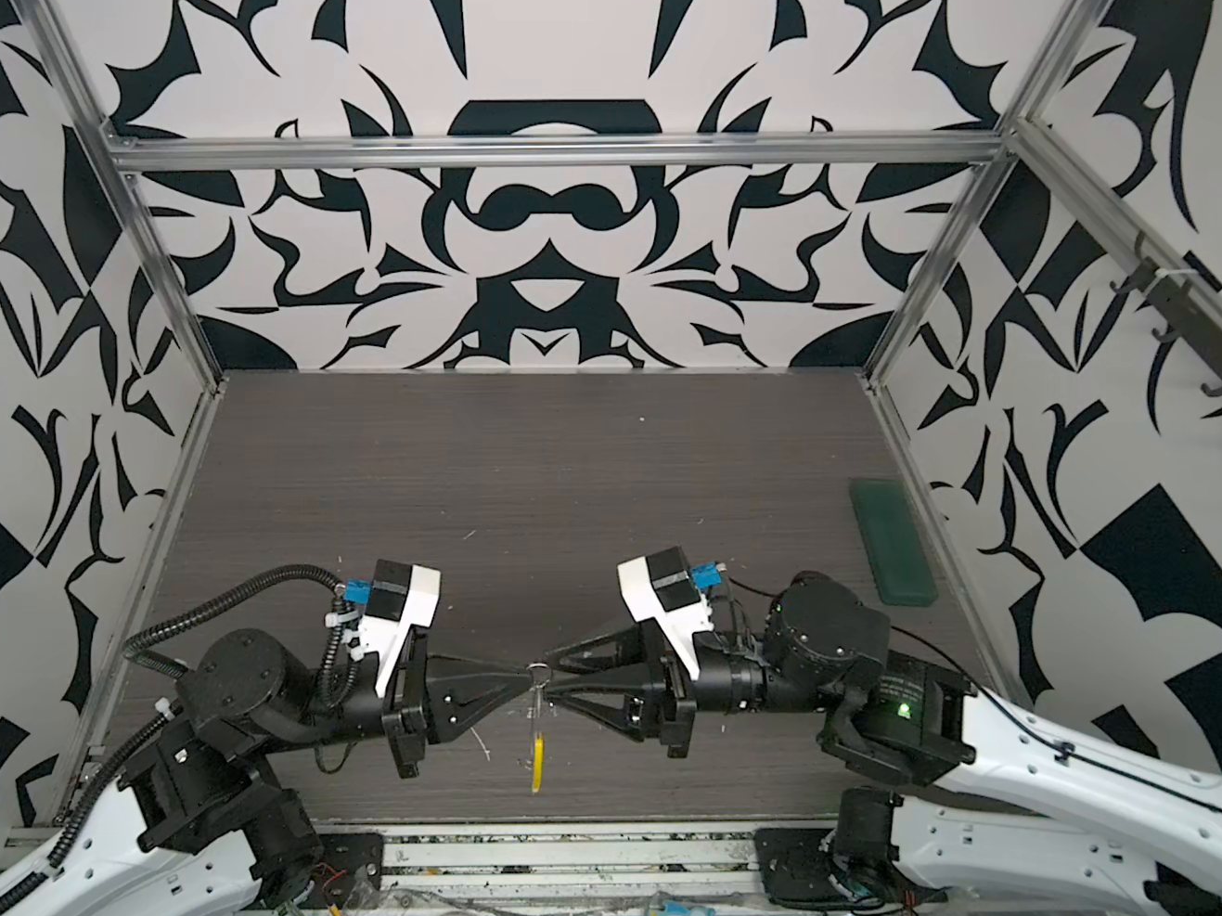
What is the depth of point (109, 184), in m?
0.96
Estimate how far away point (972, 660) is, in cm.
92.5
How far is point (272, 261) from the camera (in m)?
1.09
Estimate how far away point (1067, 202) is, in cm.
82.0
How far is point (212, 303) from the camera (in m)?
1.16
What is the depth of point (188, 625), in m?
0.39
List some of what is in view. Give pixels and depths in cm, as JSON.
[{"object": "green rectangular plastic case", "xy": [891, 524], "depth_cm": 103.1}]
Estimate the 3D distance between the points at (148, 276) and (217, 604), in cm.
84.8
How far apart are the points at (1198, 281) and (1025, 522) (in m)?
0.35
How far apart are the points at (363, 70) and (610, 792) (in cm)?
91.9
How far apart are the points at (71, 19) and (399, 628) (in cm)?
85.2
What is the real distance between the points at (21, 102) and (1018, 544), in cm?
135.1
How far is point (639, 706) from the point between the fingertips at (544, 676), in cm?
7.2
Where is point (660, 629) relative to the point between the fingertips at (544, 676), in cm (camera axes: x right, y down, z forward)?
7.5, -4.9, -5.5
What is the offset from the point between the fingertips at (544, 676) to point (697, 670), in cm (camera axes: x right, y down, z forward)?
10.4, -1.6, -3.8
